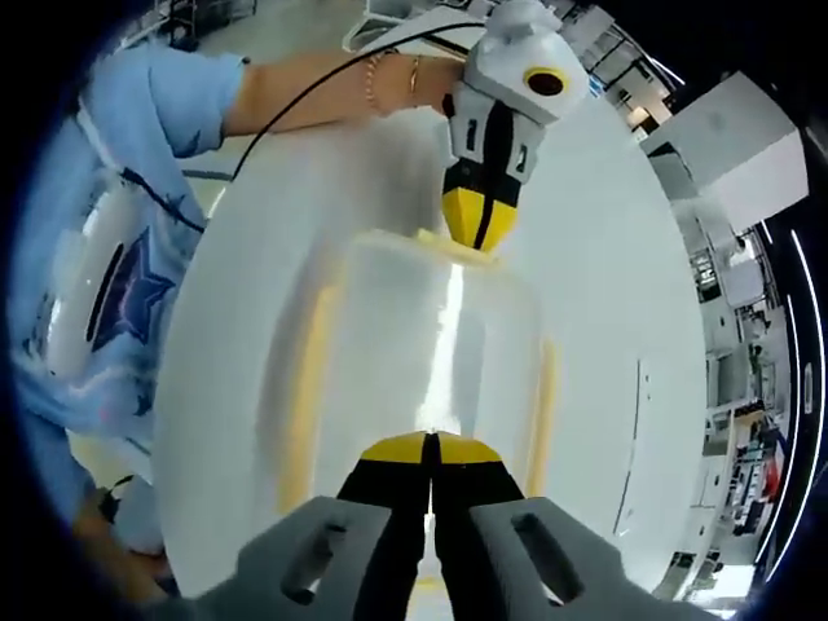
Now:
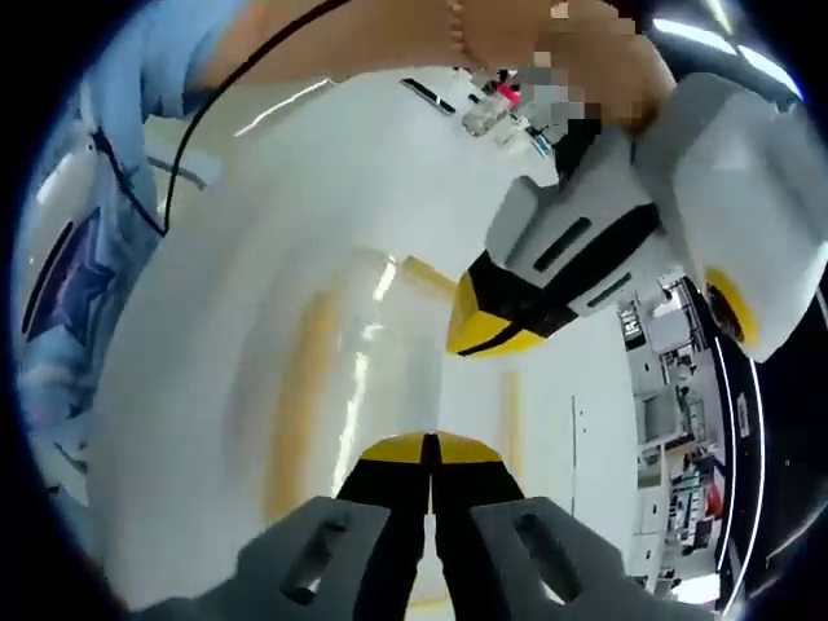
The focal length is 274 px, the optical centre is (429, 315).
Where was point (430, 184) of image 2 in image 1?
hidden
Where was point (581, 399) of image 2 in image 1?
[648, 362]
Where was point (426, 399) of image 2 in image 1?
[466, 369]
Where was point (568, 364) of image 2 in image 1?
[635, 322]
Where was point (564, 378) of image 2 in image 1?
[630, 338]
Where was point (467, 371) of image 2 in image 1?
[515, 337]
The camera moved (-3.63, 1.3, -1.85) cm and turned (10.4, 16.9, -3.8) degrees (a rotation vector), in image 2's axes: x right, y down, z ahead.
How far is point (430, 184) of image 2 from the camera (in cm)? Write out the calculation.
In image 1: hidden, so can't triangulate
Depth by eye ≈ 37.2 cm
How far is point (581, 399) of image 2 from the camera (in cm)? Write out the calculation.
In image 1: (648, 362)
Lens distortion: too large to triangulate
Depth by eye ≈ 44.4 cm
